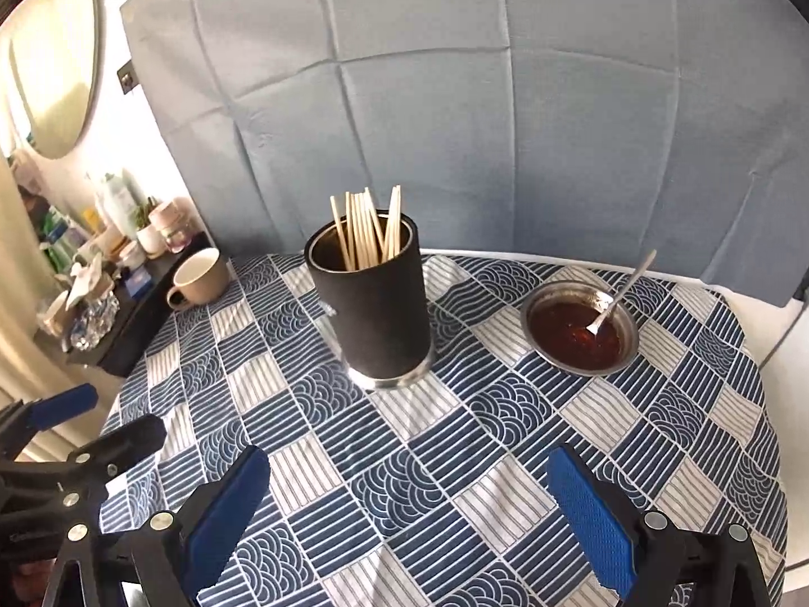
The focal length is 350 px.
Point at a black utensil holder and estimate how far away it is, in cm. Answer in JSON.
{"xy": [375, 308], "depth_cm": 30.3}
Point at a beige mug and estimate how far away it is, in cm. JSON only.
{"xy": [203, 277], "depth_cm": 49.4}
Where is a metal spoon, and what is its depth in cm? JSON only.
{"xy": [593, 326], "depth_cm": 37.2}
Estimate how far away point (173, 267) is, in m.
0.542
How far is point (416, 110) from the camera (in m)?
0.348
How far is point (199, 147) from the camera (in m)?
0.436
